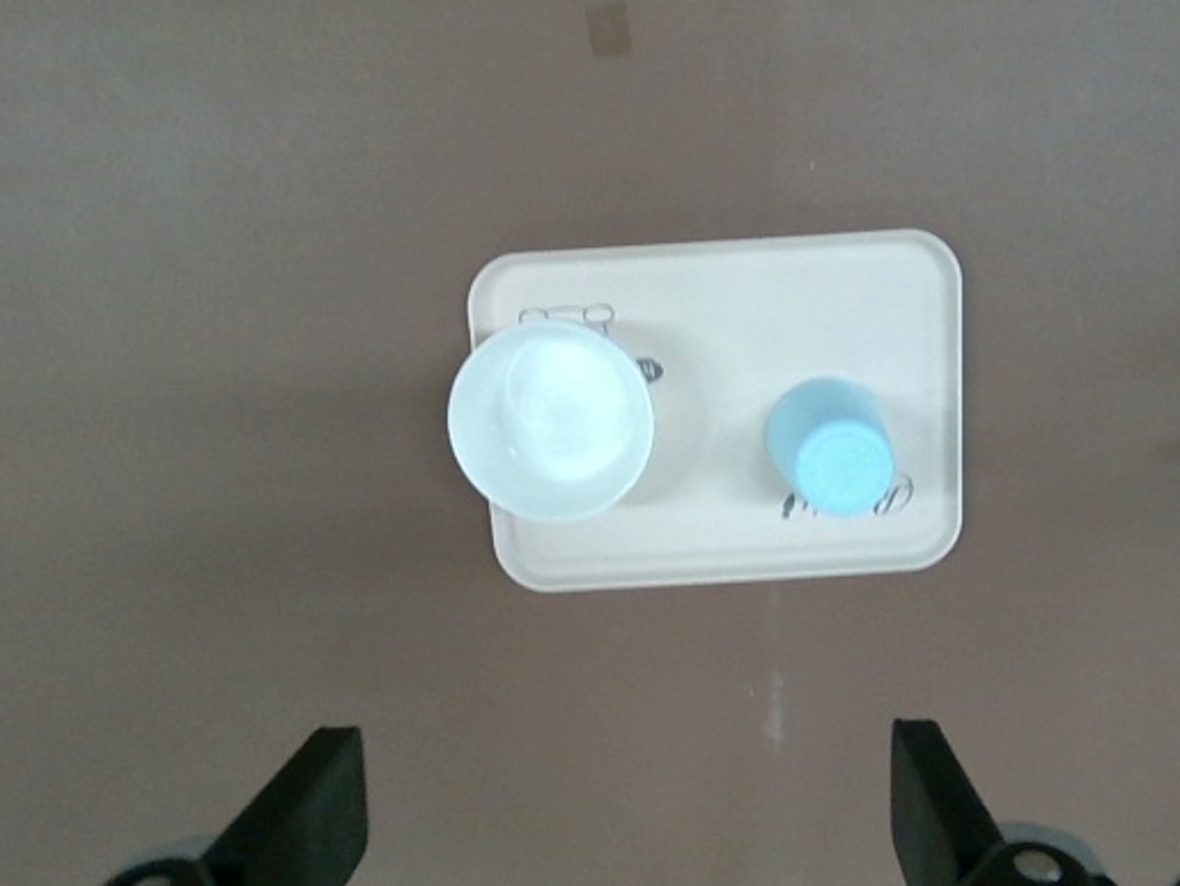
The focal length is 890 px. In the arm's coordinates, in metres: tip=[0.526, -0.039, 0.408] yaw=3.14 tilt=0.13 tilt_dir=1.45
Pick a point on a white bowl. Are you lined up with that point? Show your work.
White bowl: at (552, 425)
Where the gripper would land: (681, 363)
Gap right in the image ≈ -0.082 m
Gap up in the image ≈ -0.034 m
Image right, in the arm's axes = (cos(yaw), sin(yaw)) = (cos(3.14), sin(3.14)) = (-1.000, 0.002)
Image up, in the arm's axes = (-sin(yaw), cos(yaw)) = (-0.002, -1.000)
Move = gap right × image right + gap up × image up = -0.082 × (-1.000, 0.002) + (-0.034) × (-0.002, -1.000) = (0.082, 0.034) m
Goal = tip + move = (0.526, -0.039) + (0.082, 0.034) = (0.608, -0.005) m
Distance to move = √(0.082² + 0.034²) = 0.089 m
Lined up (within 0.02 m)? 0.089 ≥ 0.02, so no
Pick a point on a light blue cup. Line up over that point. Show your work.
Light blue cup: at (827, 437)
Where the gripper would land: (681, 363)
Gap right in the image ≈ 0.081 m
Gap up in the image ≈ -0.027 m
Image right, in the arm's axes = (cos(yaw), sin(yaw)) = (cos(3.14), sin(3.14)) = (-1.000, 0.002)
Image up, in the arm's axes = (-sin(yaw), cos(yaw)) = (-0.002, -1.000)
Move = gap right × image right + gap up × image up = 0.081 × (-1.000, 0.002) + (-0.027) × (-0.002, -1.000) = (-0.081, 0.027) m
Goal = tip + move = (0.526, -0.039) + (-0.081, 0.027) = (0.445, -0.012) m
Distance to move = √((-0.081)² + 0.027²) = 0.085 m
Lined up already (within 0.02 m)? 0.085 ≥ 0.02, so no
